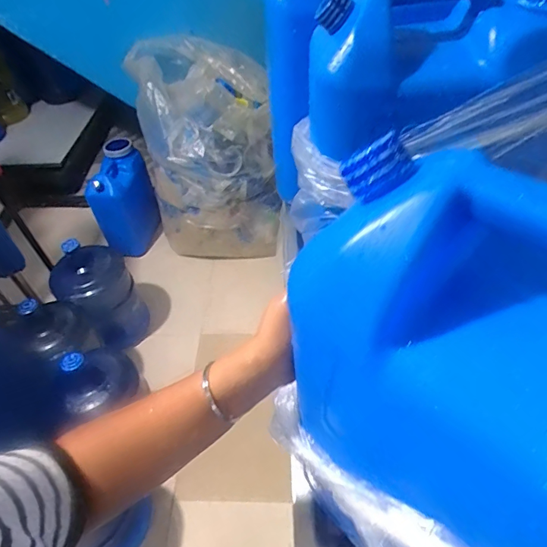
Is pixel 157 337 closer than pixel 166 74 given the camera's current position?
No

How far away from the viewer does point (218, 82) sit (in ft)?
5.204

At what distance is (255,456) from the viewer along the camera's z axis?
6.971 ft

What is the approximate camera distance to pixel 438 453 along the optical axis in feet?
0.805

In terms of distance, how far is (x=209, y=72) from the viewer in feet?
5.229

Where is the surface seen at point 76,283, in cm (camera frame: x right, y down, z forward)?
(-67.4, 3.6, 148.9)

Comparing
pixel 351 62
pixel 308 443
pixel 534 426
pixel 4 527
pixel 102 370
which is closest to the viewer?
pixel 534 426

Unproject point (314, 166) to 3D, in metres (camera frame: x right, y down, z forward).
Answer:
(0.053, -0.136, 0.555)

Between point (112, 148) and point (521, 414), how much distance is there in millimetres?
2025

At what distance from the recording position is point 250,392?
0.356 metres

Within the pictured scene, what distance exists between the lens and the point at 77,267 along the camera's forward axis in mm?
1493

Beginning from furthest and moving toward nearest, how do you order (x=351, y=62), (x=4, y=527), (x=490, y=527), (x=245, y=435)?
(x=245, y=435)
(x=351, y=62)
(x=4, y=527)
(x=490, y=527)

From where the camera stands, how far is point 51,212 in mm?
2406

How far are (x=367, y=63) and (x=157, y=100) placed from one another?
1305 mm

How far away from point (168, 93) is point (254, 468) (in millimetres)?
1706

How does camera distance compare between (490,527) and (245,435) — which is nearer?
(490,527)

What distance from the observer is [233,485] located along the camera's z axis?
6.918 feet

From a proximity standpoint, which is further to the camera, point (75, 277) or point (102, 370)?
point (75, 277)

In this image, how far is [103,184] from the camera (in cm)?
179.1

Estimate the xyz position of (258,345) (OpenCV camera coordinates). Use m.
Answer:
(-0.012, 0.057, 0.345)

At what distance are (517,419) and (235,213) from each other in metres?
1.607

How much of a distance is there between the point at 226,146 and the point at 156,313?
0.730m

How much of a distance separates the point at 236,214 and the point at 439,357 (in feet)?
5.207
